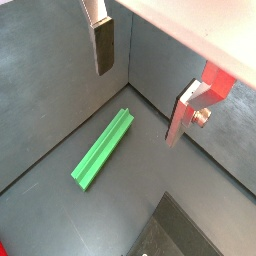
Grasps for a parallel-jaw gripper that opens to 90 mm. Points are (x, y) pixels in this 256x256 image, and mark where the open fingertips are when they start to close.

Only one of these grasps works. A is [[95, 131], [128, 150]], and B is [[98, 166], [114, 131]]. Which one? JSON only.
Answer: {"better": "A", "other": "too_narrow"}

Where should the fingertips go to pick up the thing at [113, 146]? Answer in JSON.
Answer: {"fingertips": [[95, 139], [116, 158]]}

